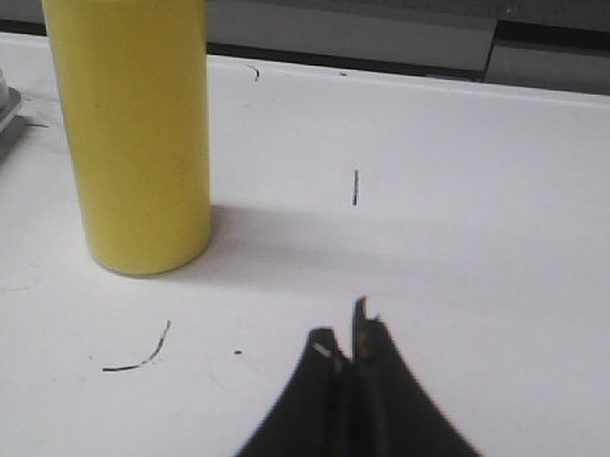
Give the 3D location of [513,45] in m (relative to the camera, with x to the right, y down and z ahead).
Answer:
(0.169, -0.148, 0.512)

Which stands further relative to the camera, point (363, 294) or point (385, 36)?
point (385, 36)

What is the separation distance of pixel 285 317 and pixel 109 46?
0.471ft

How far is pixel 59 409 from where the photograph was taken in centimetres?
26.6

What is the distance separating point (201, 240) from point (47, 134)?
0.501 feet

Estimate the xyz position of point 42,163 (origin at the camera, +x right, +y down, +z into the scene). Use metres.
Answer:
(-0.155, -0.039, 0.394)

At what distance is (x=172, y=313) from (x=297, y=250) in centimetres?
7.6

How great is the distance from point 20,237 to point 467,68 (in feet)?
1.19

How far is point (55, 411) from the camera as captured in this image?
0.869 ft

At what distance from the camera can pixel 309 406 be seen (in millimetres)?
86

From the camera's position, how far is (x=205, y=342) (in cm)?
29.6

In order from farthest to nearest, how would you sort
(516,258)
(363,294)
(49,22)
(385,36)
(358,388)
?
(385,36)
(516,258)
(363,294)
(49,22)
(358,388)

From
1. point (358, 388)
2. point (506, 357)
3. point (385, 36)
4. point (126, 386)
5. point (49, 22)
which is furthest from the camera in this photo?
point (385, 36)

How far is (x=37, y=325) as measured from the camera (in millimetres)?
298

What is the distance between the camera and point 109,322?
0.30 metres

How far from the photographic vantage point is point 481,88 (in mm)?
516

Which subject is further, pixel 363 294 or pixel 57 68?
pixel 363 294

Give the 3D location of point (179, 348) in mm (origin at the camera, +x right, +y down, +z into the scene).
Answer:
(-55, 53, 292)

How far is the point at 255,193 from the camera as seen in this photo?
1.268 feet

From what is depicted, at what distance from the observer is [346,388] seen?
92 millimetres

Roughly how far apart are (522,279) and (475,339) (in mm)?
56

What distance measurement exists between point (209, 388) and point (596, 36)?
0.42 metres
